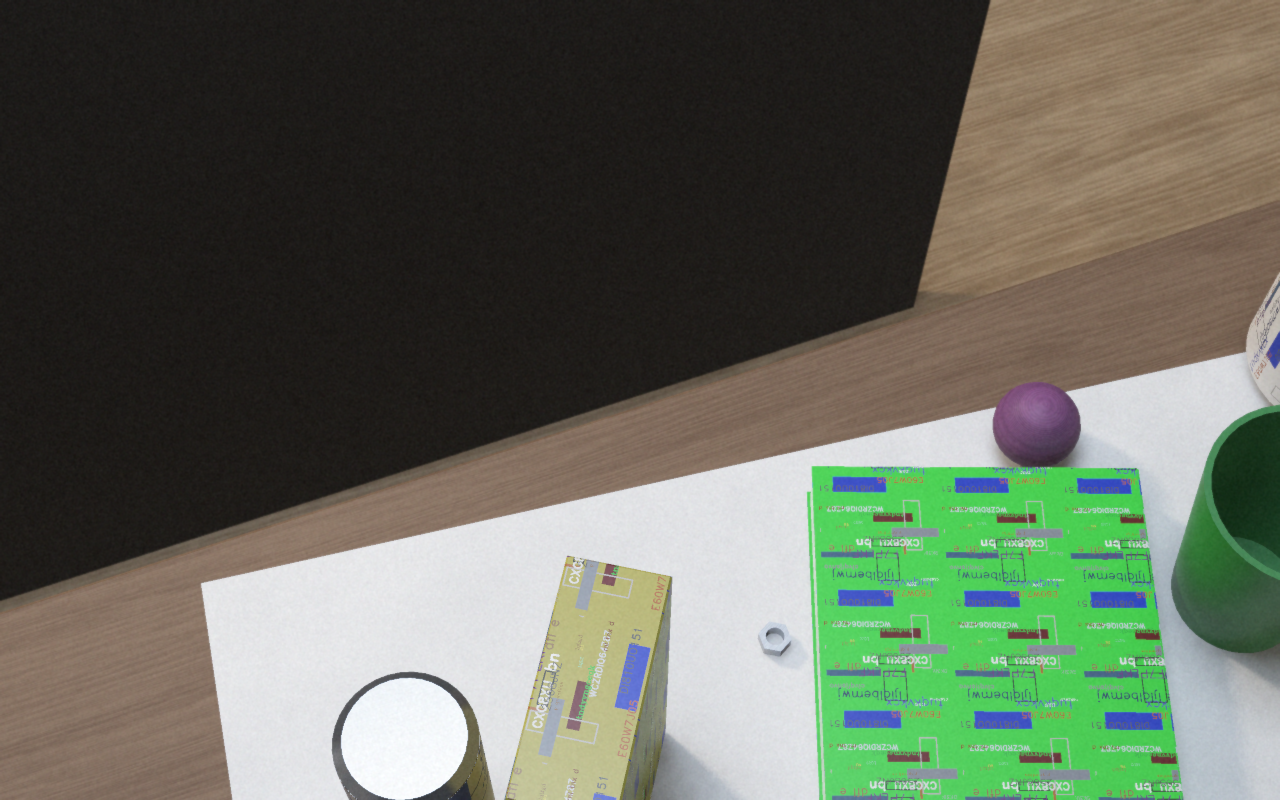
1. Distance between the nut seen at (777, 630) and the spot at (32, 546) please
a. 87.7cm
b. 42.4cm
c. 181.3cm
a
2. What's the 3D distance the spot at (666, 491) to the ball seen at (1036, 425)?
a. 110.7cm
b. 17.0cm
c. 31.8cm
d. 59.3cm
b
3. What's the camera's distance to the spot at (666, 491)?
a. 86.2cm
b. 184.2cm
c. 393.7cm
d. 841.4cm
a
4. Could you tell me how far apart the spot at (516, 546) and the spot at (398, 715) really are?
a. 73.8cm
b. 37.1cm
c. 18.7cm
c
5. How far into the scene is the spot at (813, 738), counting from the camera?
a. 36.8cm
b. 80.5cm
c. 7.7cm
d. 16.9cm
b
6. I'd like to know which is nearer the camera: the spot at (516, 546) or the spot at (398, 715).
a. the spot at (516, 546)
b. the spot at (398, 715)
b
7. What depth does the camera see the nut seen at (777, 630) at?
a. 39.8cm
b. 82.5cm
b
